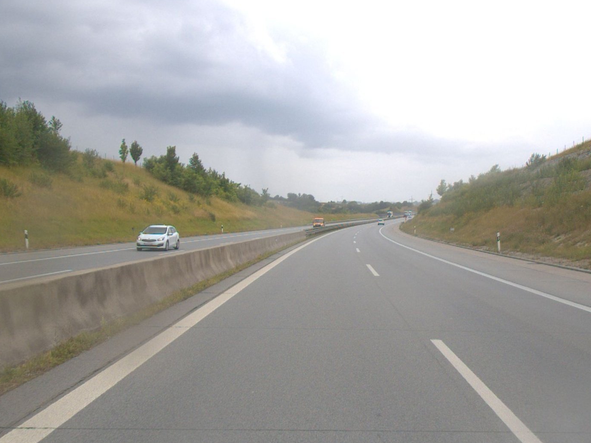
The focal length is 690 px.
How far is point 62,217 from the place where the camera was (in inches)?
2144

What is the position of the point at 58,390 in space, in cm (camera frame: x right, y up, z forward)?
(-216, -147, 647)

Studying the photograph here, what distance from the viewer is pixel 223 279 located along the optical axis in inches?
741

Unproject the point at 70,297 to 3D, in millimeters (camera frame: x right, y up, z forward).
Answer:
(-2911, -946, 9207)

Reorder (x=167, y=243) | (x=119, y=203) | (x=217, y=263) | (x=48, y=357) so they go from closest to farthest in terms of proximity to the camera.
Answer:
(x=48, y=357) < (x=217, y=263) < (x=167, y=243) < (x=119, y=203)

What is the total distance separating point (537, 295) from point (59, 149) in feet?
231

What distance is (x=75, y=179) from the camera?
79790 mm

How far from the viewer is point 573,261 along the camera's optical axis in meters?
27.1

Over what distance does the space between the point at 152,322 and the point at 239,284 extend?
255 inches

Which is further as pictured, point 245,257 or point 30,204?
point 30,204

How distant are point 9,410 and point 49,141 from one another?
77.2 meters

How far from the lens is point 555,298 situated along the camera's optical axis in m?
14.7

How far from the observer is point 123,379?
6836 millimetres

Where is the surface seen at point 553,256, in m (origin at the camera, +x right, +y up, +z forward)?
(11.77, -1.52, 30.77)

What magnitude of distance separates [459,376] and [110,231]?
56017 mm

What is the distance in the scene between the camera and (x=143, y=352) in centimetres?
828

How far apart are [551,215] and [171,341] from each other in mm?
36230

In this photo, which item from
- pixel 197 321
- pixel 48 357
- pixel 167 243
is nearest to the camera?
pixel 48 357

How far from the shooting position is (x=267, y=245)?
35.3 m

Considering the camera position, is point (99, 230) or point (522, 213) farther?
point (99, 230)

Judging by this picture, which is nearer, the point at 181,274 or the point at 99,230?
the point at 181,274

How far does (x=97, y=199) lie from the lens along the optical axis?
235 feet

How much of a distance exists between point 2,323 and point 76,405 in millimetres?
1848
